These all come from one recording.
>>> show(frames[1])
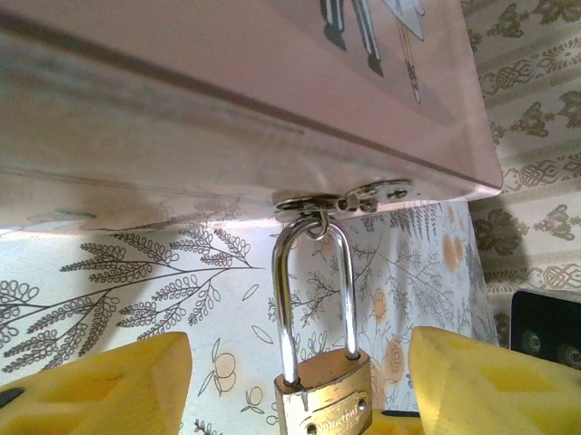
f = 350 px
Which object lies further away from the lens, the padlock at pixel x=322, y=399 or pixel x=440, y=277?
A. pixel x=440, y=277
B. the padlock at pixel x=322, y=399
A.
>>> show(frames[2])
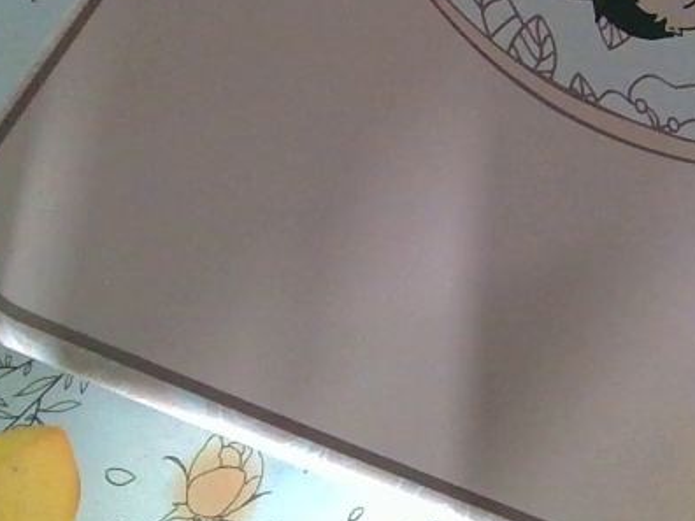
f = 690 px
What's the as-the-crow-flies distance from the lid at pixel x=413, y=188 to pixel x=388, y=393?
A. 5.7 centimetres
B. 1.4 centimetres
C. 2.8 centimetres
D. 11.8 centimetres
C.
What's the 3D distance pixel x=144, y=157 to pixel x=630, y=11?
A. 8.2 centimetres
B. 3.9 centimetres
A.
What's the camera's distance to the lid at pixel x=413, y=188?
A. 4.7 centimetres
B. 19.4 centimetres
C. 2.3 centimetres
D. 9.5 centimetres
D.
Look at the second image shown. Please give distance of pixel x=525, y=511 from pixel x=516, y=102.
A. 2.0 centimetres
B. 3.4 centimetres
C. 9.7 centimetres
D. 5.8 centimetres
D.
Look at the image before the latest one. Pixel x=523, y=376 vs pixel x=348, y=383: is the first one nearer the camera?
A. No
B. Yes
B.
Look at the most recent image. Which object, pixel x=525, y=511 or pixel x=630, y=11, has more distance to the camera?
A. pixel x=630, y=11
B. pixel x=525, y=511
A.
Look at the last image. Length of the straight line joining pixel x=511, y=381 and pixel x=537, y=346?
0.6 centimetres
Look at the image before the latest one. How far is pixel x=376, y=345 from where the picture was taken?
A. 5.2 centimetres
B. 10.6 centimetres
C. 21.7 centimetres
C.
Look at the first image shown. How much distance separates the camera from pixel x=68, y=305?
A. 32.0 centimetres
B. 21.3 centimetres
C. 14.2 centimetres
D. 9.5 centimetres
D.
